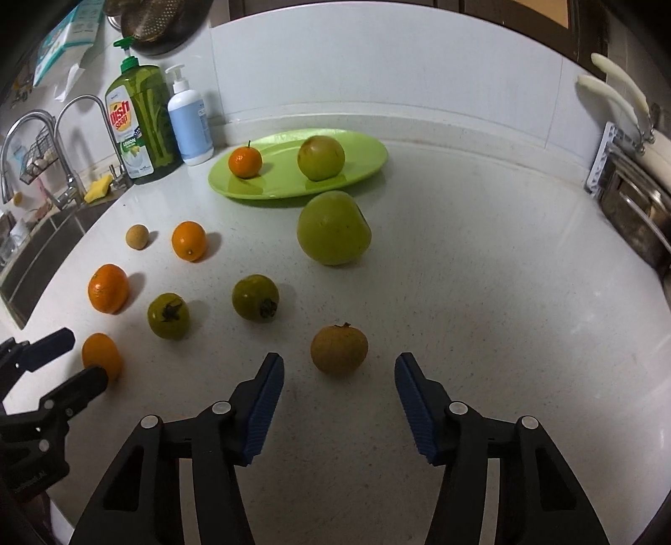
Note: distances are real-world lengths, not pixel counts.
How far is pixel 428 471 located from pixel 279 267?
0.528ft

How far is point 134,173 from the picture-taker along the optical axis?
1.045 feet

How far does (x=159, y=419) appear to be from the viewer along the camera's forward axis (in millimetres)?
61

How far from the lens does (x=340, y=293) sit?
0.17 metres

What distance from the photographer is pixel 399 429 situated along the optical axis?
0.11m

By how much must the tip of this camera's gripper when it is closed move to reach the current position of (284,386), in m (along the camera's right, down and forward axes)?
(-0.030, 0.015, -0.001)

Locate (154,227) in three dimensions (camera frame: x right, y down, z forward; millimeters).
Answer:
(-214, -70, 237)

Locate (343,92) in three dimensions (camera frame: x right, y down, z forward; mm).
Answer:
(7, -309, 321)

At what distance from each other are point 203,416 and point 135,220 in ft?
1.06

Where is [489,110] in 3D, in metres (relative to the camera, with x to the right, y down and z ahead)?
(0.243, -0.288, 0.292)

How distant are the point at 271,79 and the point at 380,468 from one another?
1.609 ft

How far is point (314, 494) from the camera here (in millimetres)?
92

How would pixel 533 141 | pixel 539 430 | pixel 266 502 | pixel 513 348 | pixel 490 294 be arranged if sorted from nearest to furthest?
pixel 539 430, pixel 266 502, pixel 513 348, pixel 490 294, pixel 533 141

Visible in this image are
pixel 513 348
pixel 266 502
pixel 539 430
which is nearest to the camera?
pixel 539 430

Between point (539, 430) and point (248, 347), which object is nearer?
point (539, 430)

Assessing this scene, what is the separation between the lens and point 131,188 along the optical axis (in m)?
0.34

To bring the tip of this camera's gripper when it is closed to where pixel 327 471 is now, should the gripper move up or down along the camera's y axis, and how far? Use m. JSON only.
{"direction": "down", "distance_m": 0.050}

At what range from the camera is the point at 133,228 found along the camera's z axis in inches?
7.87

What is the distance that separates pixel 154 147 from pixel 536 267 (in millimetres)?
535

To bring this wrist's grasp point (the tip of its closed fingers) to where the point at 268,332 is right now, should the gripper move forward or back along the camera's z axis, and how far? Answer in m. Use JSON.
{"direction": "forward", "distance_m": 0.021}

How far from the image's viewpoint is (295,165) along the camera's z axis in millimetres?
293

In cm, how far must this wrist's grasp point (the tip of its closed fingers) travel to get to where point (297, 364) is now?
2.6

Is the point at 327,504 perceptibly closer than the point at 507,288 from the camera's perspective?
Yes

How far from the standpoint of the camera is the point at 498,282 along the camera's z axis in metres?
0.17

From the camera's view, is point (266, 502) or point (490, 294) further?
point (490, 294)

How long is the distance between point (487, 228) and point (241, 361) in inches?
9.17

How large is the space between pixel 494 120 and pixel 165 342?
1.685 feet
